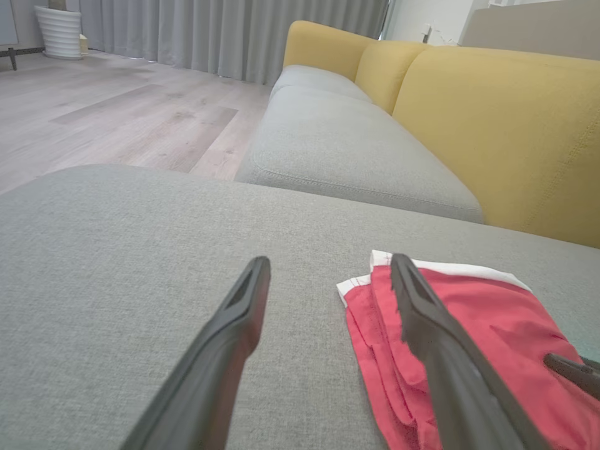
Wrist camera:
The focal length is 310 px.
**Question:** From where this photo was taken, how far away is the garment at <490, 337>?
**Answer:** 19.6 centimetres

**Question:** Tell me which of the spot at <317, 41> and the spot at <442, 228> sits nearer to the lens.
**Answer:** the spot at <442, 228>

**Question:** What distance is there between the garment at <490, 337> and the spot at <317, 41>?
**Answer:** 286.3 centimetres

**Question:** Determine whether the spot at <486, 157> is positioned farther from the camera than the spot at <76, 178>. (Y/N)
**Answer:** Y

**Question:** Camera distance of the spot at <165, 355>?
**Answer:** 19.9 centimetres

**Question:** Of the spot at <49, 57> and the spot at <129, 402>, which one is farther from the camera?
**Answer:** the spot at <49, 57>

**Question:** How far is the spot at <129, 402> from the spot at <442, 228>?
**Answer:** 40.3 centimetres

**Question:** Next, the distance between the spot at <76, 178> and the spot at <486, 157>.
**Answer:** 84.2 centimetres

